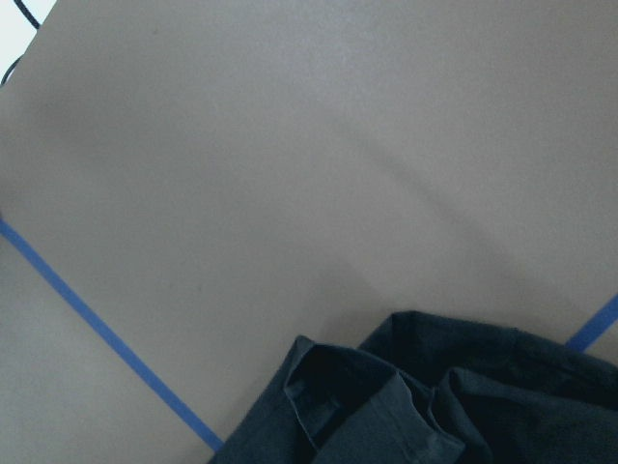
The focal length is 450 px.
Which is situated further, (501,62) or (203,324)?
(203,324)

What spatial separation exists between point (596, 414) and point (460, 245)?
113 millimetres

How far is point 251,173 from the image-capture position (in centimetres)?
28.2

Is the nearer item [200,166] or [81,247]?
[200,166]

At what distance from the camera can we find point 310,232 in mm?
275

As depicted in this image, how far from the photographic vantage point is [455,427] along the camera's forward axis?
9.53 inches

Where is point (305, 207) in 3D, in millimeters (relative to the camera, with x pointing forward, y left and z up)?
(275, 3, 14)

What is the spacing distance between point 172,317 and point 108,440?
106 millimetres

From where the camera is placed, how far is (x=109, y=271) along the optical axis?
31.0cm

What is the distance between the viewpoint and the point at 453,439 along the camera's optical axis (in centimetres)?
23.5

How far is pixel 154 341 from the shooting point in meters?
0.302

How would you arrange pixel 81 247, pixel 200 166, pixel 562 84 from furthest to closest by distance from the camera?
pixel 81 247 → pixel 200 166 → pixel 562 84

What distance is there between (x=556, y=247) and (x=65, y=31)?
350mm

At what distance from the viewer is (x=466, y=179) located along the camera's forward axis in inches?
9.90

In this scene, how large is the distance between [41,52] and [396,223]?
11.01 inches

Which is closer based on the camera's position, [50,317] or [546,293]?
[546,293]

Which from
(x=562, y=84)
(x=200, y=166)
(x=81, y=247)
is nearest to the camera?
(x=562, y=84)

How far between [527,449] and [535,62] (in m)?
0.212

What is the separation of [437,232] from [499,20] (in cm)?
12.2

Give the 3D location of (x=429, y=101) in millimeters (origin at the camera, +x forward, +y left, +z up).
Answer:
(256, -68, 74)

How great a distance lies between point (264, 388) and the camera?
0.940 ft

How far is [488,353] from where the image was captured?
0.826 feet

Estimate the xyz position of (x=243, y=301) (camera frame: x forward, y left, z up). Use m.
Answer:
(0.287, 0.043, -0.045)
